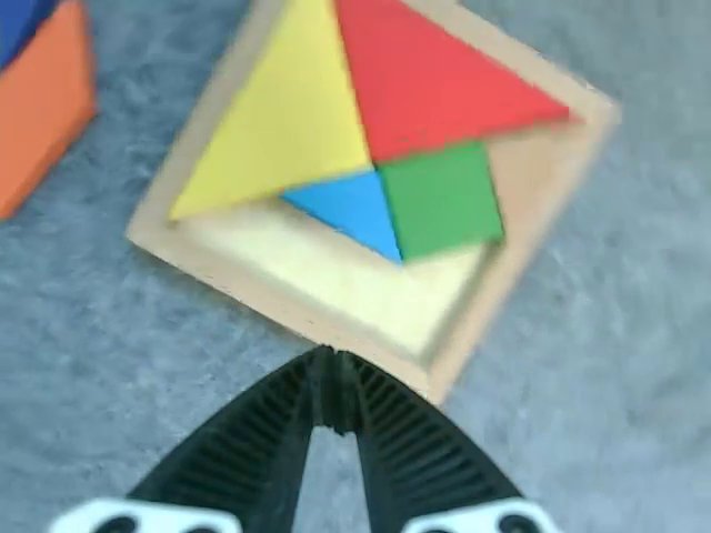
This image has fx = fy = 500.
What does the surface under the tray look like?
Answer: It is a mottled, blue-grey surface.
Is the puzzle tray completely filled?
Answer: No, part of the tray is still empty.
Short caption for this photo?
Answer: Gripper above a partly completed tangram puzzle
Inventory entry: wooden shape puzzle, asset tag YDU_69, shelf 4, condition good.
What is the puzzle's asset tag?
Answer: YDU_69
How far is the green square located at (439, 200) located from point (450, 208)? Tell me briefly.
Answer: roughly 0.2 inches
